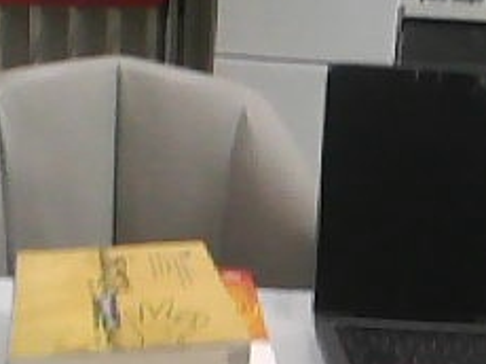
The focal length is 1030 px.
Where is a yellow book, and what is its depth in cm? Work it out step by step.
Position in the image: (136, 318)
Edges: (12, 322), (243, 320)
Apparent size = √((243 - 12)² + (322 - 320)²) = 231 px
Actual size ≈ 14.3 cm
Depth = focal length × actual size / apparent size = 1030 × 14.3 / 231 = 63.8 cm
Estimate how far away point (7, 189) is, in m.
1.128
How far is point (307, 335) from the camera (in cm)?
81.1
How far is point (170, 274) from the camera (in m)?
0.728
